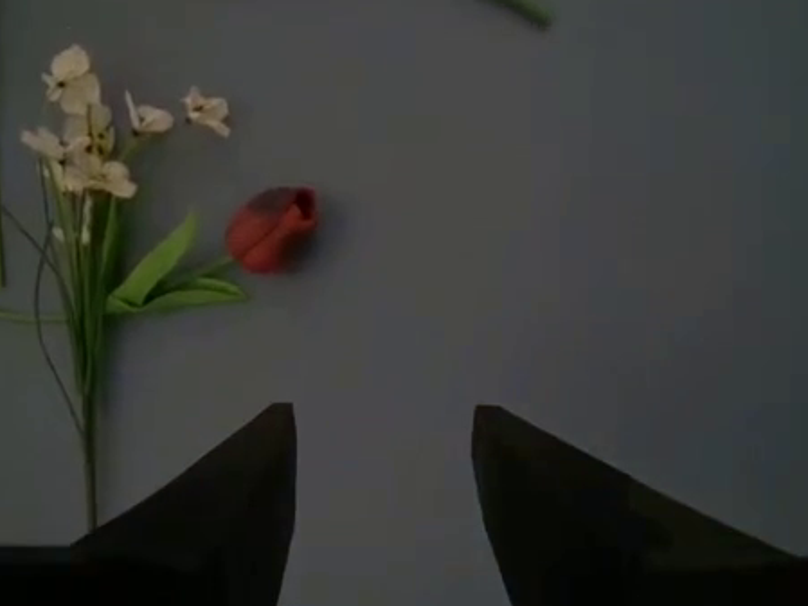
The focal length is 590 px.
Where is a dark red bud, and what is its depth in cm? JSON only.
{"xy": [272, 229], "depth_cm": 25.7}
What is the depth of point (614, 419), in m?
0.22
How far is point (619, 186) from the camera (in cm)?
21.9
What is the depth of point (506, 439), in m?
0.09
